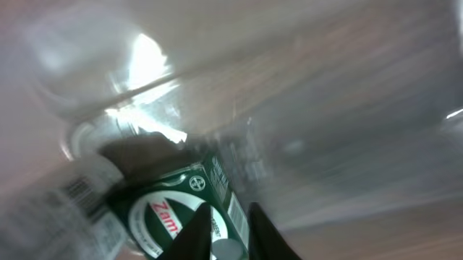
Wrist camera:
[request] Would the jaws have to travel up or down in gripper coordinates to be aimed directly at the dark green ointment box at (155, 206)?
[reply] down
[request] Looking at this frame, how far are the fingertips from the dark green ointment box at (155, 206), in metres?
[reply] about 0.05 metres
